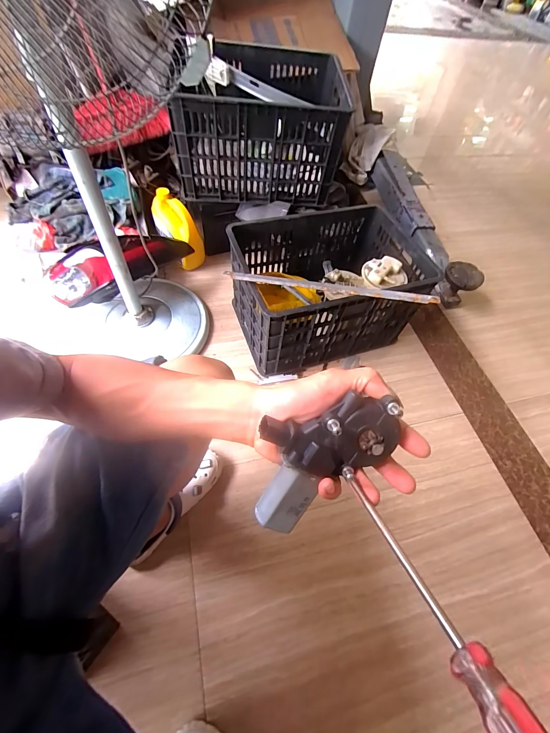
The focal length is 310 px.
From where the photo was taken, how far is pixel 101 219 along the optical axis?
2.038ft

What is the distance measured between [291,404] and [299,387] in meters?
0.016

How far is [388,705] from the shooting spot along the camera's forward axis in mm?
557

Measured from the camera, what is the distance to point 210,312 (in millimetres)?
990

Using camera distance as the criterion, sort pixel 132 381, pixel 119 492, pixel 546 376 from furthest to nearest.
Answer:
pixel 546 376
pixel 119 492
pixel 132 381

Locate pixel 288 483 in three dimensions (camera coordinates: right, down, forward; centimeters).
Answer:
(1.1, 9.5, 24.8)

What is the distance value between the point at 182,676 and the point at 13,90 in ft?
3.115

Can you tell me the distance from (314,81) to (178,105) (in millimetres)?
598

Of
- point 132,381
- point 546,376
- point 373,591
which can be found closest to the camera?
point 132,381

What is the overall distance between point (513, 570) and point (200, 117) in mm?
1262

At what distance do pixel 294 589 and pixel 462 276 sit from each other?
1017mm

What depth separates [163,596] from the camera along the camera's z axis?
2.005 feet

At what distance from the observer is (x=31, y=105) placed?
0.418 meters

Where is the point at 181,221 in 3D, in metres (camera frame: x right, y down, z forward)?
(-0.305, -0.472, 0.999)

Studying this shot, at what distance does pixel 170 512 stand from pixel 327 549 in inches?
13.91

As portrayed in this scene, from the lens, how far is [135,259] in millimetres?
831

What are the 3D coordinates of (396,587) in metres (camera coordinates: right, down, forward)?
(0.261, 0.473, 0.657)

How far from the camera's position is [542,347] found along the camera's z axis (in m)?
1.029

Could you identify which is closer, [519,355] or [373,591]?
[373,591]

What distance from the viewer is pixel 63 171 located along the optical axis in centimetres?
89.6

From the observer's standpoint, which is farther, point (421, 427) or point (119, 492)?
point (421, 427)

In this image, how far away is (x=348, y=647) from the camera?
0.603m
